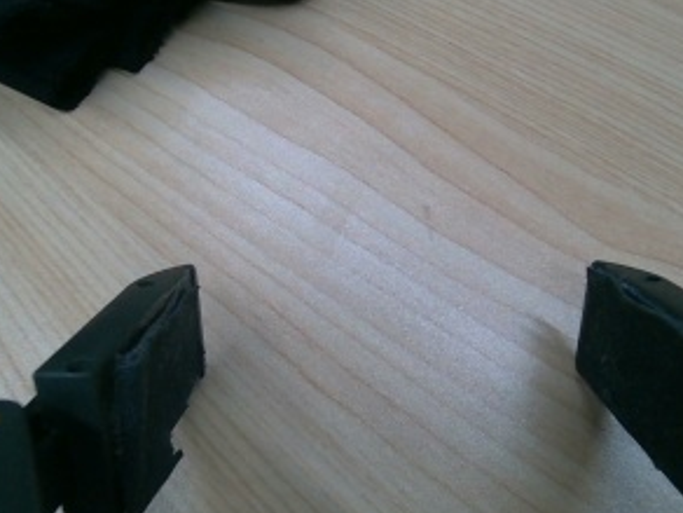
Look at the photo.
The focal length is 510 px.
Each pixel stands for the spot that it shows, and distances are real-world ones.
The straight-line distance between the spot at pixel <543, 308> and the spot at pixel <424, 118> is 5.9 centimeters.
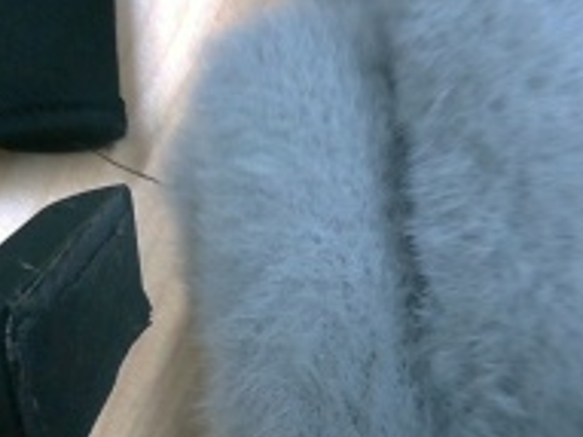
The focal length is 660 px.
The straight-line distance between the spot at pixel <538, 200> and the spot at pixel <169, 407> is 7.2 centimeters.
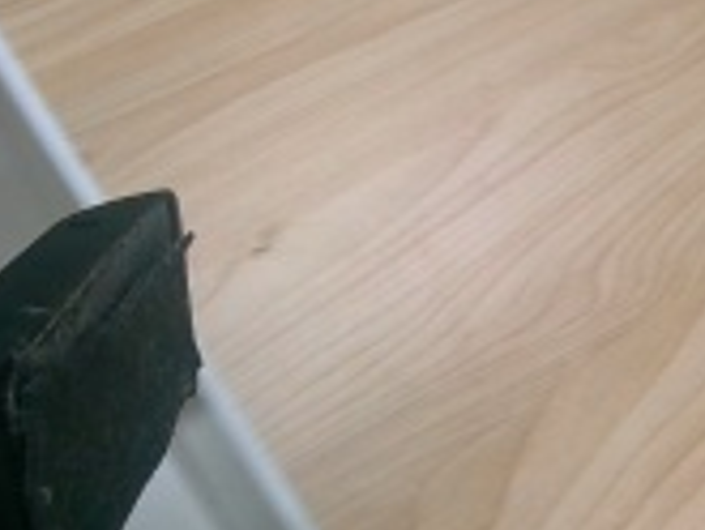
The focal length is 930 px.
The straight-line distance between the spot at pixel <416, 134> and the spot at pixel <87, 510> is 27.2 centimeters.
